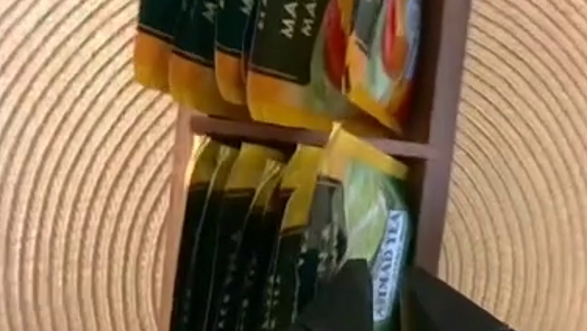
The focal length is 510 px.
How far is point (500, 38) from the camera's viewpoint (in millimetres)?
193

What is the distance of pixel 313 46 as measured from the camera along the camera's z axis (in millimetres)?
121

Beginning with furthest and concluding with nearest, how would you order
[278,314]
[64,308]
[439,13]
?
[64,308] → [439,13] → [278,314]

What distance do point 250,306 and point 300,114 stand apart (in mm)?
46

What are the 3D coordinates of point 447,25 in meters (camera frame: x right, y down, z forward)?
(0.043, -0.039, 0.140)

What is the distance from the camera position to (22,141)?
19.1cm

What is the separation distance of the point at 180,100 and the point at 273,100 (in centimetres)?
2.2

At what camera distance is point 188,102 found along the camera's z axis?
121 mm

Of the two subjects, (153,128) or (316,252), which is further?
(153,128)

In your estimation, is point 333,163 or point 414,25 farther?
point 414,25

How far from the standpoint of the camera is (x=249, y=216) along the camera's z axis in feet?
0.38

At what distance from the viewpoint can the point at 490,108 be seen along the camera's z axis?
0.636 ft

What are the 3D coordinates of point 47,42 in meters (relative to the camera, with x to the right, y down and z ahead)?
(-0.086, -0.043, 0.191)

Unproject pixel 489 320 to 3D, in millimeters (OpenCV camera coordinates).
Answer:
(30, 24, 74)

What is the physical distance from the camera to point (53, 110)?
0.19 meters

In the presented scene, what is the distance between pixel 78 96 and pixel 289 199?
111 millimetres

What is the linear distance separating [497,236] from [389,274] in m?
0.08

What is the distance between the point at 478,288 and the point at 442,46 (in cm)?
10.4

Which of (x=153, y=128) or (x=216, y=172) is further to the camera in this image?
(x=153, y=128)

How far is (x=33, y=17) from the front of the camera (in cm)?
19.0

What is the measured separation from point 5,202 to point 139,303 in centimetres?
6.0

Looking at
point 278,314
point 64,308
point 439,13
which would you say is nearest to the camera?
point 278,314

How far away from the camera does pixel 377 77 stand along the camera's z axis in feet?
0.42
